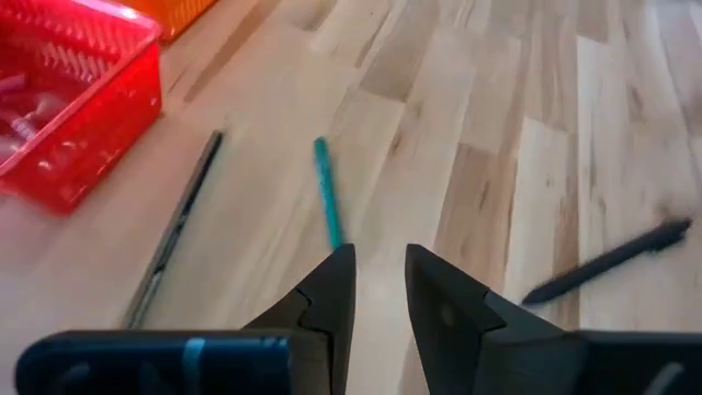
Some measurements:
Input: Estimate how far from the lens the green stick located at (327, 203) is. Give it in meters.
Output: 0.212 meters
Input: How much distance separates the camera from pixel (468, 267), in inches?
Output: 8.1 inches
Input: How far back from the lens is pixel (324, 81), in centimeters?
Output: 26.7 centimeters
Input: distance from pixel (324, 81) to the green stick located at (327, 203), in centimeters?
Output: 10.7 centimeters
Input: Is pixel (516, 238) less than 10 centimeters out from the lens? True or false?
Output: False
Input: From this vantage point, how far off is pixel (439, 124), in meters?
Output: 0.260 meters
